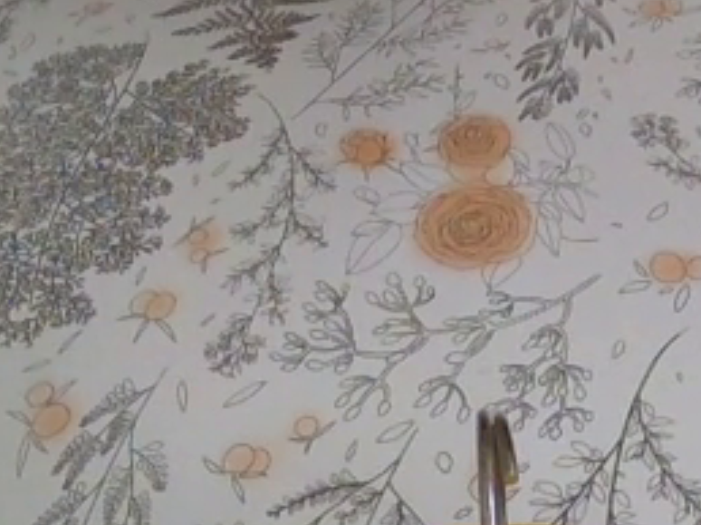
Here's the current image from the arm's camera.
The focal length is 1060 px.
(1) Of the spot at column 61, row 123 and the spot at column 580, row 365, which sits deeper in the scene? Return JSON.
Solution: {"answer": "spot at column 61, row 123"}
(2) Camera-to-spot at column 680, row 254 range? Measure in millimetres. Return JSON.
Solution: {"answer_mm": 328}
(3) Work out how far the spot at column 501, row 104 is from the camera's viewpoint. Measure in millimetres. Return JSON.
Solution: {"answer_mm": 389}
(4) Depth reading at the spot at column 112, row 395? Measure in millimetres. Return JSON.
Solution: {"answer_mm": 328}
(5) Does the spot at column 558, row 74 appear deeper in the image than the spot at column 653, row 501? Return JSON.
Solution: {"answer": true}
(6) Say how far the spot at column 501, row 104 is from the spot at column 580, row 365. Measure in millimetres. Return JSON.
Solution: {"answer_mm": 122}
